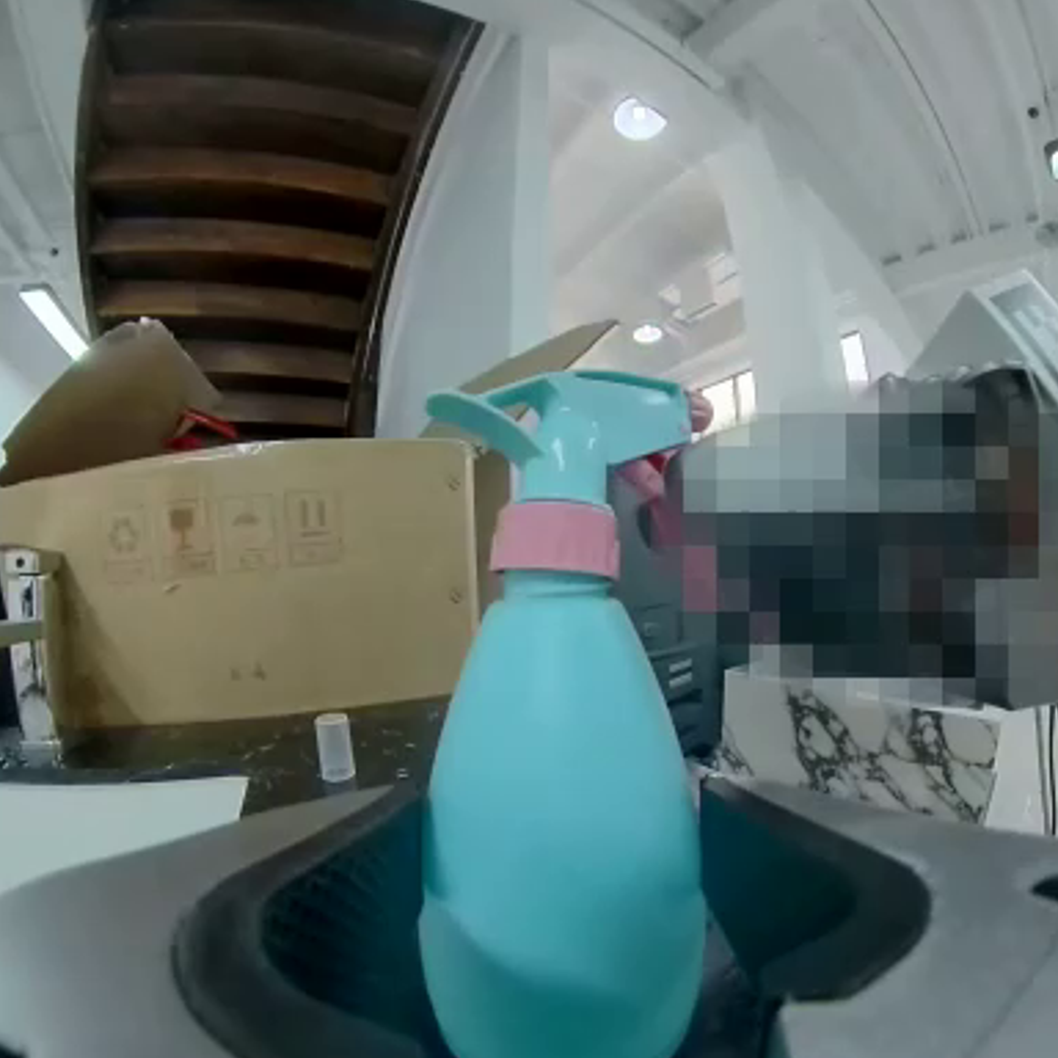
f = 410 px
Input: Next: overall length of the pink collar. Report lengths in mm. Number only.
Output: 26
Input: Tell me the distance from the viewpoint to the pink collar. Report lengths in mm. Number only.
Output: 81
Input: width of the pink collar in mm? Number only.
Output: 14
